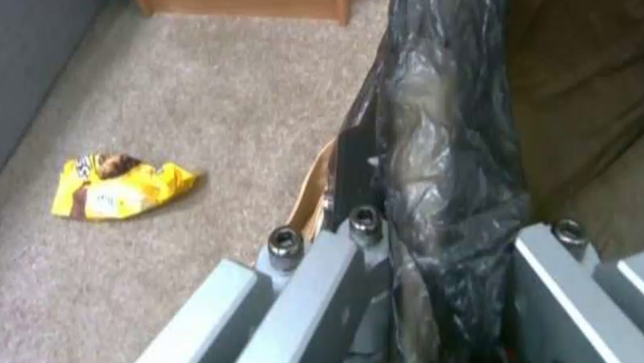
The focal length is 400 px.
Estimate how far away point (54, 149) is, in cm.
57.2
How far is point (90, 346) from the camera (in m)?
0.415
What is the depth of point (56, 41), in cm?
64.7
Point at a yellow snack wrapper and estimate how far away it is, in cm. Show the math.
Position in the image: (103, 186)
Edge pixels: (58, 187), (192, 187)
Span in the image = 192 - 58 = 134 px
True span ~ 17.7 cm
Depth = focal length * true span / span in the image = 400 * 17.7 / 134 = 52.8 cm
